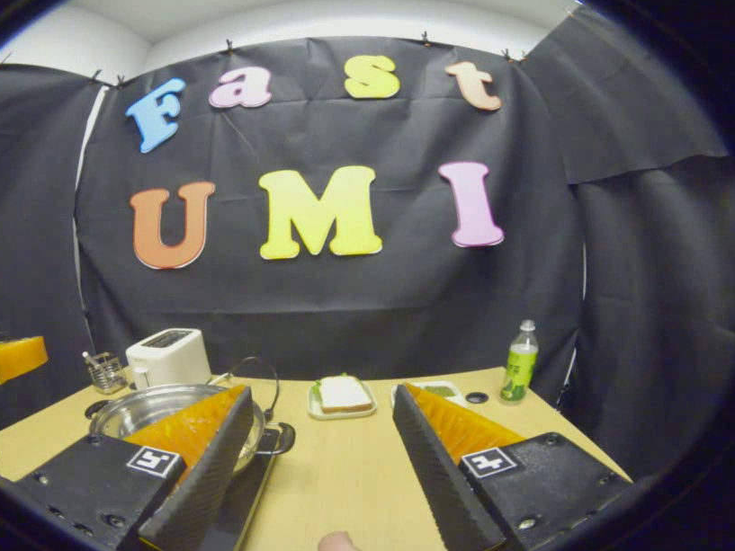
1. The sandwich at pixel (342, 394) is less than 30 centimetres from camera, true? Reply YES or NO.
NO
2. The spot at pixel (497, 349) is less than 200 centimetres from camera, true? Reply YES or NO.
YES
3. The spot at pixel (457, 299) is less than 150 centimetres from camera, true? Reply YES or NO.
YES
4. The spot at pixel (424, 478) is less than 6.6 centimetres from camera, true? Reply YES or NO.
NO
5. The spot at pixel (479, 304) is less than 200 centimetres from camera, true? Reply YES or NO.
YES
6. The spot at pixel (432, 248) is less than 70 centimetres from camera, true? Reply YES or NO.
NO
